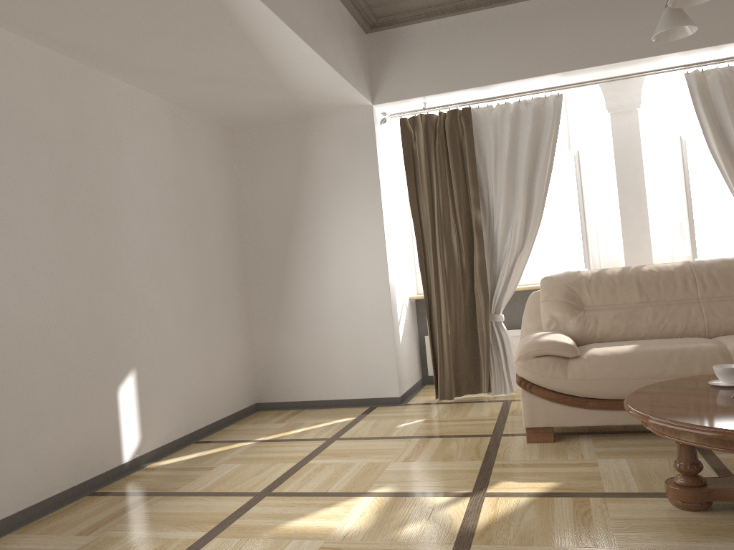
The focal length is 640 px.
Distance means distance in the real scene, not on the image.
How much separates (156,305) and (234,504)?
5.20 feet

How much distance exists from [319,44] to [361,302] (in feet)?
6.46

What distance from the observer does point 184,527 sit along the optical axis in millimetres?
2624

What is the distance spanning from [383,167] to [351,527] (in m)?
3.16

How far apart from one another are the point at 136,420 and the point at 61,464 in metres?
0.61

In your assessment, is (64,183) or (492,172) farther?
(492,172)

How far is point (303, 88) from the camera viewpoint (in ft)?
14.2

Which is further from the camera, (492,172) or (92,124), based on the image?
(492,172)

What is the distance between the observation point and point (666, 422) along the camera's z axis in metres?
2.10

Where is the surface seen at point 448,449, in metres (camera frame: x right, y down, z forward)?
(0.44, 0.95, 3.45)

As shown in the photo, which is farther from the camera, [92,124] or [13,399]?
[92,124]

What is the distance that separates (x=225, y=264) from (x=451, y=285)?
173 centimetres

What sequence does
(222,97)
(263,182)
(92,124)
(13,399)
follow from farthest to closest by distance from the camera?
(263,182) → (222,97) → (92,124) → (13,399)

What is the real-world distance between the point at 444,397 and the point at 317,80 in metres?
2.47

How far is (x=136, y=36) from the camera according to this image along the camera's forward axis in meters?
3.25

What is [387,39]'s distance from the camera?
4836 mm

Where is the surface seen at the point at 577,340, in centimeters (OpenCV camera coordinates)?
(127, 39, 383)

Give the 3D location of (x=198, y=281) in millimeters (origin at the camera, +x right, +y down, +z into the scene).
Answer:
(-1187, 48, 4490)

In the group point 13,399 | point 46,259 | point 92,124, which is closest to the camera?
point 13,399

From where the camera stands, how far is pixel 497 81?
15.1ft

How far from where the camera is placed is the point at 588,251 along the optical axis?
4752mm

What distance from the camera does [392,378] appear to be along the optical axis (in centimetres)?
485

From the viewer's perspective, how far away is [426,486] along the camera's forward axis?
113 inches
